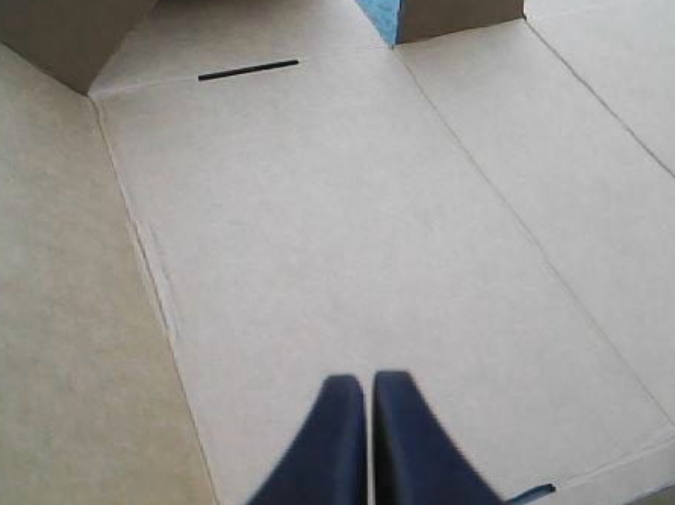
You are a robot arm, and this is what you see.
Checking: how far is the surface at x=90, y=410 from the surface at x=195, y=251, in centimetres? 11.1 cm
From this vantage point, how far off is the surface at x=226, y=285, in centimetres? 33.7 cm
What distance separates the surface at x=85, y=142 from the surface at x=226, y=285, in centimetres? 11.5 cm
What is the direct line distance between the surface at x=41, y=204 and the surface at x=459, y=170, in centimetres? 20.6 cm
Distance from camera to the surface at x=85, y=142: does it exceed 20 cm? yep
